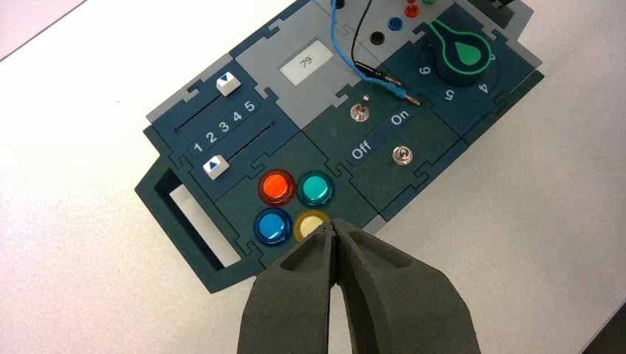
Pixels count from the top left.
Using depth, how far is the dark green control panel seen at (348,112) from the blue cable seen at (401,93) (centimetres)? 4.9
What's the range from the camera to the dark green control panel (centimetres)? 28.9
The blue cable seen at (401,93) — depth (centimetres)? 28.2
